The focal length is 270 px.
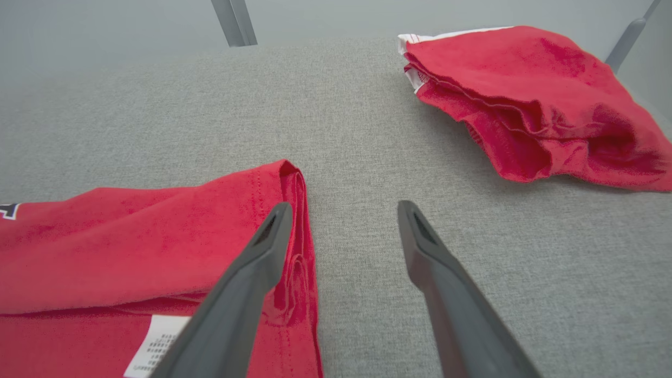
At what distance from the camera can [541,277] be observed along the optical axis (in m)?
0.15

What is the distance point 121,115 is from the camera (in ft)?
0.88

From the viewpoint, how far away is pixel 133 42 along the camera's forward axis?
2.105 ft

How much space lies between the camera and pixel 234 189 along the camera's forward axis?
0.16 m

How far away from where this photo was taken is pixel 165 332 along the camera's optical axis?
13.9 centimetres

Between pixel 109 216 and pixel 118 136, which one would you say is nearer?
pixel 109 216

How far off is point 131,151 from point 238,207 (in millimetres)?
153

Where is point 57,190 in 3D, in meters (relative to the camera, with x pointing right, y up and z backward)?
(-0.233, -0.001, -0.212)

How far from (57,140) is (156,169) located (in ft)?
0.47

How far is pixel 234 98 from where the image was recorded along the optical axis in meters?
0.27

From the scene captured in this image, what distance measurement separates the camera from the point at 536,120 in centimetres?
14.2

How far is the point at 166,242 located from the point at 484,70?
257 mm

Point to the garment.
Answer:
(149, 238)

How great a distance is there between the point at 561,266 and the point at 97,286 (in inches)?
10.43

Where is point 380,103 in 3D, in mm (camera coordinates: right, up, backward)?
(42, 79, -245)

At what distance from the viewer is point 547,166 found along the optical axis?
149 millimetres

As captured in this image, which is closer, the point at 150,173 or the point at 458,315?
the point at 458,315

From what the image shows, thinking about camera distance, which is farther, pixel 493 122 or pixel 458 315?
pixel 493 122
